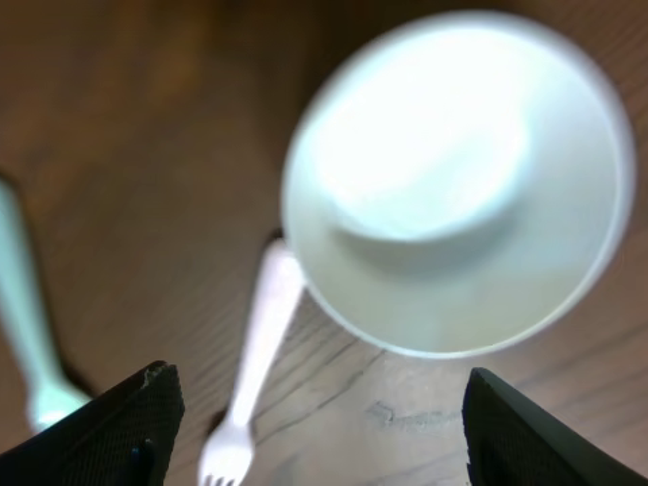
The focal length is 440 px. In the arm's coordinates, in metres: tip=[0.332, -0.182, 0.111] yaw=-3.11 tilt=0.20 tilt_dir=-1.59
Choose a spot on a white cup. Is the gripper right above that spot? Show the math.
White cup: pixel (459, 174)
Going straight down, the gripper lands at: (314, 294)
Offset right in the image ≈ 0.063 m
Offset up in the image ≈ 0.041 m
Image right, in the arm's axes = (cos(yaw), sin(yaw)) = (cos(-3.11), sin(-3.11)) = (-1.000, -0.032)
Image up, in the arm's axes = (-sin(yaw), cos(yaw)) = (0.032, -1.000)
Move = offset right × image right + offset up × image up = 0.063 × (-1.000, -0.032) + 0.041 × (0.032, -1.000) = (-0.062, -0.043) m
New position = tip + move = (0.332, -0.182) + (-0.062, -0.043) = (0.270, -0.225) m
Distance to move = √((-0.062)² + (-0.043)²) = 0.075 m
Lined up (within 0.02 m)? 0.075 ≥ 0.02, so no
